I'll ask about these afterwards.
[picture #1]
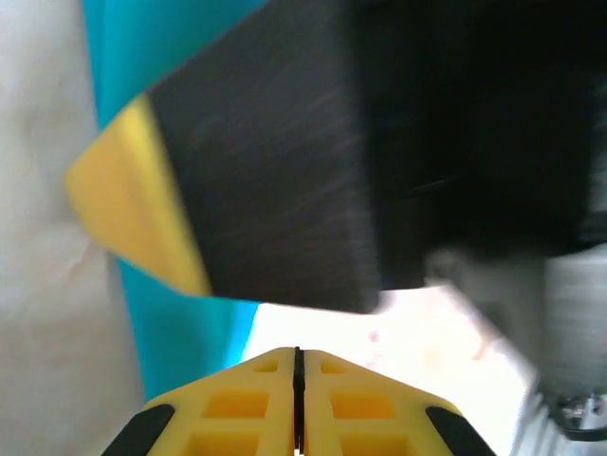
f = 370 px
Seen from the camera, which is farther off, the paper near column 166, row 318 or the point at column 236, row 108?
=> The paper near column 166, row 318
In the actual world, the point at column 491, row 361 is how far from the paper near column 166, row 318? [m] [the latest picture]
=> 0.200 m
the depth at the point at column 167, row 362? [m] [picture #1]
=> 0.104 m
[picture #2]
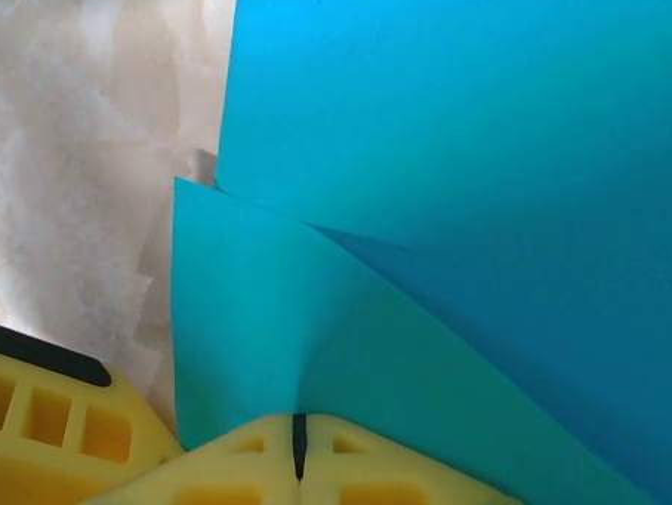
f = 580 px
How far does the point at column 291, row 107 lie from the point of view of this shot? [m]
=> 0.082 m
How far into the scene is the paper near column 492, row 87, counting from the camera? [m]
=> 0.063 m
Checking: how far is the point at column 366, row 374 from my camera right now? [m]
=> 0.083 m
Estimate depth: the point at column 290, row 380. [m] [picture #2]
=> 0.094 m
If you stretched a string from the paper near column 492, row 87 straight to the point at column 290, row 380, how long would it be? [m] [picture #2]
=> 0.054 m
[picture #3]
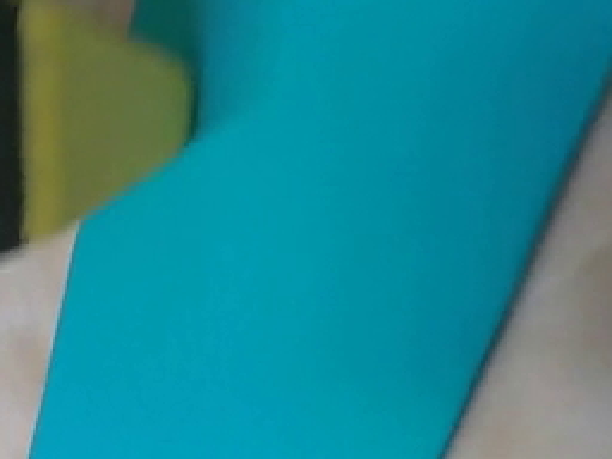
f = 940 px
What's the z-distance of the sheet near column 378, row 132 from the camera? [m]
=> 0.138 m
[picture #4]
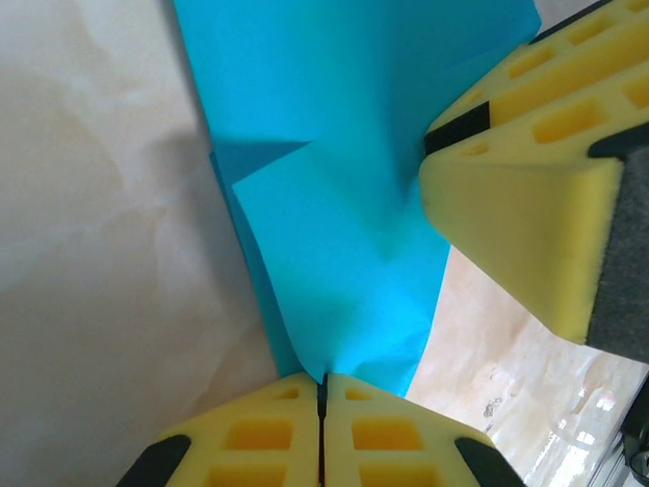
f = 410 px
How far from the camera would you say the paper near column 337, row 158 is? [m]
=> 0.085 m
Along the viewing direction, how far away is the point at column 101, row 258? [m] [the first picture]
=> 0.095 m
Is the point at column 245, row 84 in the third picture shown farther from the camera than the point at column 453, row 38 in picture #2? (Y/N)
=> Y
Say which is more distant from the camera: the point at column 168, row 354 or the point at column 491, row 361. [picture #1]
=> The point at column 491, row 361
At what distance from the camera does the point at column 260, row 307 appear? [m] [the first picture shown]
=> 0.124 m
